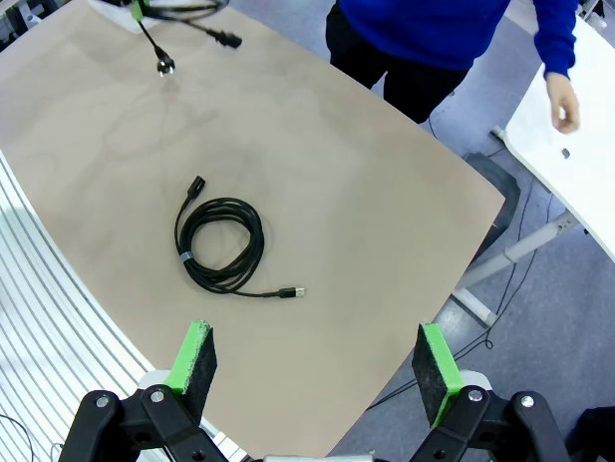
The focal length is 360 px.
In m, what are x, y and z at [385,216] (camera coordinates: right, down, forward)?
(0.122, -0.024, 0.562)

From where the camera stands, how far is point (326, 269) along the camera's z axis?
520 mm

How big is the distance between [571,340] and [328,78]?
171.7cm

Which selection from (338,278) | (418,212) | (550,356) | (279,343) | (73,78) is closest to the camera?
(279,343)

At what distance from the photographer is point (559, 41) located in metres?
0.533

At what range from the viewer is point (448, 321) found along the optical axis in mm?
1421

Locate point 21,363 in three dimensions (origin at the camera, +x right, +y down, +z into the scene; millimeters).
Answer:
(-569, 262, 528)

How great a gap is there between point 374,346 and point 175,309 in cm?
28.1

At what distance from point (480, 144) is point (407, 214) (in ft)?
4.989

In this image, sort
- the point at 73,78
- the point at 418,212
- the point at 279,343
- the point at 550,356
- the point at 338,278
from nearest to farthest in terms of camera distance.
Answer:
the point at 279,343
the point at 338,278
the point at 418,212
the point at 73,78
the point at 550,356

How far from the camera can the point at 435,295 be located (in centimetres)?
52.2

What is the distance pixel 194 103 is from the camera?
24.00 inches

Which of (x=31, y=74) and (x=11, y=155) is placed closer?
(x=11, y=155)

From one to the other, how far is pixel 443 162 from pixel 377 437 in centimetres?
112.7

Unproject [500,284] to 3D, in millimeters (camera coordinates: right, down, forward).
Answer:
(890, 245, 1502)

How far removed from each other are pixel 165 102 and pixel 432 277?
55.0 centimetres

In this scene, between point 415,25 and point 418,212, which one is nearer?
point 418,212

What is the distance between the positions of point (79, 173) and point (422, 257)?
588 millimetres

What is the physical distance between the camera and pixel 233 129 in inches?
23.40

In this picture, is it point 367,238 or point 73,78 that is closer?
point 367,238

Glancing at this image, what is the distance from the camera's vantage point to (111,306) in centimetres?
46.5

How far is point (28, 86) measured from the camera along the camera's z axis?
1.986 feet

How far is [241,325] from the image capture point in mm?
478
